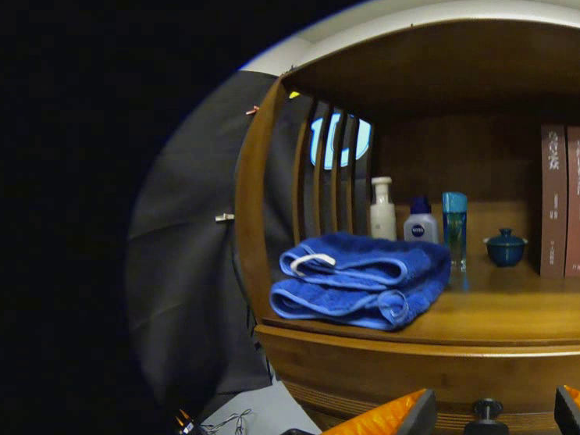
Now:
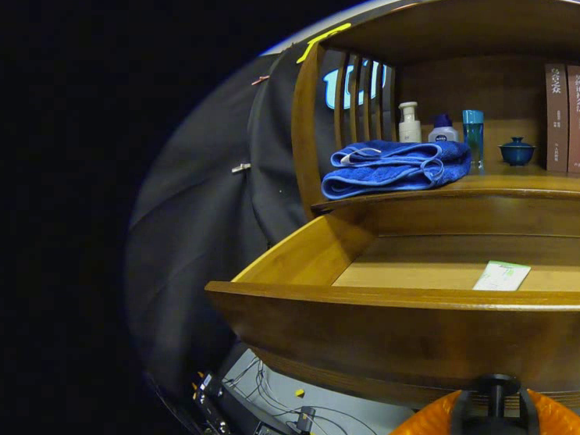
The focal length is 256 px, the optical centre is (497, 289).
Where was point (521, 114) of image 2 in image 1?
[511, 194]
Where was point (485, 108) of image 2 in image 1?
[469, 187]
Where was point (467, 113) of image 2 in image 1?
[449, 197]
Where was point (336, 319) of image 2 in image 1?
moved
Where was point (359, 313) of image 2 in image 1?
moved
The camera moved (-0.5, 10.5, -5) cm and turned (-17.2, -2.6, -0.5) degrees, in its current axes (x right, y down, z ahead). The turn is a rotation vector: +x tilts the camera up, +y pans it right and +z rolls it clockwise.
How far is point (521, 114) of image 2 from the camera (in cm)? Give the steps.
Match in image 1: (511, 194)
Lens distortion: too large to triangulate
Depth: about 45.0 cm
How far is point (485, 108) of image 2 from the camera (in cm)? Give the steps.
Match in image 1: (469, 187)
Lens distortion: too large to triangulate
Depth: about 44.4 cm
